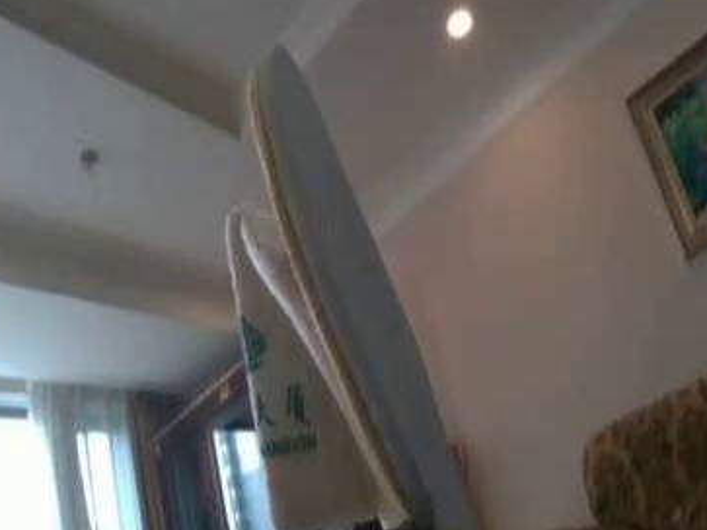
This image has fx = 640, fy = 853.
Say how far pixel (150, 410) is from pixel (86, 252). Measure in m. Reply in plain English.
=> Estimated: 1.33 m.
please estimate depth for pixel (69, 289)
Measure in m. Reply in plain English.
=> Its depth is about 3.26 m.
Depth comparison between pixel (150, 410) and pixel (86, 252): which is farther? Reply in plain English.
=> Pixel (150, 410) is farther.
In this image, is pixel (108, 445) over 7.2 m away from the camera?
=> no
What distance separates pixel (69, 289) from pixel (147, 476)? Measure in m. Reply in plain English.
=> Estimated: 1.37 m.
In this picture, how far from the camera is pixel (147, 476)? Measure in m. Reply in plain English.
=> About 4.23 m from the camera.
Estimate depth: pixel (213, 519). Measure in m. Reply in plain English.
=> 4.14 m, roughly.
